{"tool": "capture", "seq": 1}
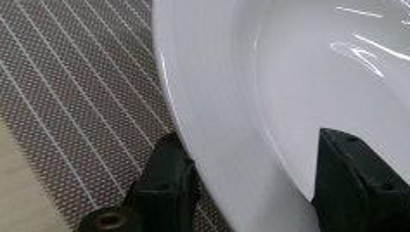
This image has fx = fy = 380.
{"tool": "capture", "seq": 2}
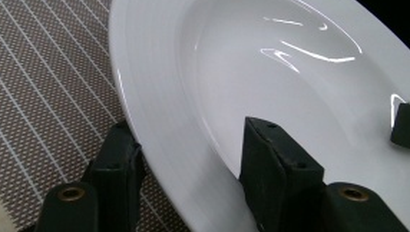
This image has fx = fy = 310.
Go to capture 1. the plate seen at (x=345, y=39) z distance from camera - 18.7 centimetres.
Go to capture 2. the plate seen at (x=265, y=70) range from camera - 18.9 centimetres.
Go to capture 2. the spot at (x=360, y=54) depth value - 21.1 centimetres.
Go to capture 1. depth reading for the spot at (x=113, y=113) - 18.8 centimetres.
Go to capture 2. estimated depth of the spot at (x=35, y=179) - 12.2 centimetres.
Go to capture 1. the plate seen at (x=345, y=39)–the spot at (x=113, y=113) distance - 12.1 centimetres.
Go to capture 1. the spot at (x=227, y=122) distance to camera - 9.9 centimetres.
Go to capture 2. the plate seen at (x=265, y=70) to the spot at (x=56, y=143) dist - 12.3 centimetres.
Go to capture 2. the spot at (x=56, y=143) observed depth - 13.7 centimetres.
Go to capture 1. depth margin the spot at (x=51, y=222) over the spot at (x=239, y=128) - 4.2 centimetres.
